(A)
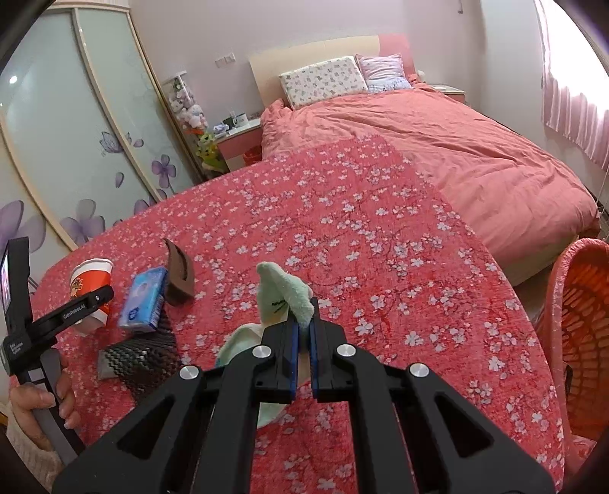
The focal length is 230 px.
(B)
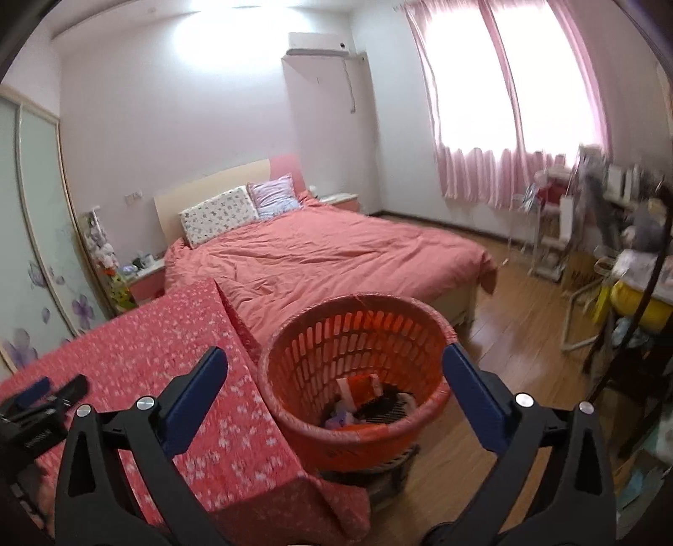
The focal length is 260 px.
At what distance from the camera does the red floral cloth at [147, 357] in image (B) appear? 35.2 cm
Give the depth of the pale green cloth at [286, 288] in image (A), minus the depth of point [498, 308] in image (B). -120.3 cm
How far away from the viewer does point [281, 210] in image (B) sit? 226.2 cm
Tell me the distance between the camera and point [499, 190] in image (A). 51.7 cm
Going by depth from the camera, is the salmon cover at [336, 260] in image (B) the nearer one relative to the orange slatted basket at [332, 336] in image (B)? nope
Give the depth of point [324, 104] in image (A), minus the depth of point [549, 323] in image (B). 40.4 cm
